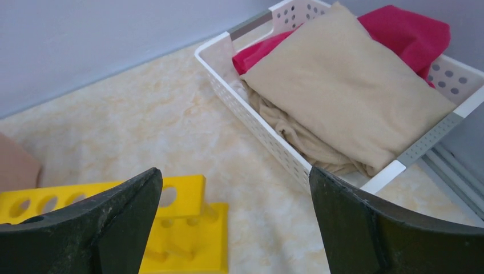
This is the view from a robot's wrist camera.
Question: A hand reaching in from which edge of the photo is less likely to knock the white tray located at <458, 80>, left or right?
Answer: left

Question: Would a gripper starting at the left edge of the image have less or more risk of hitting the white tray located at <458, 80> than one at the right edge?
Answer: less

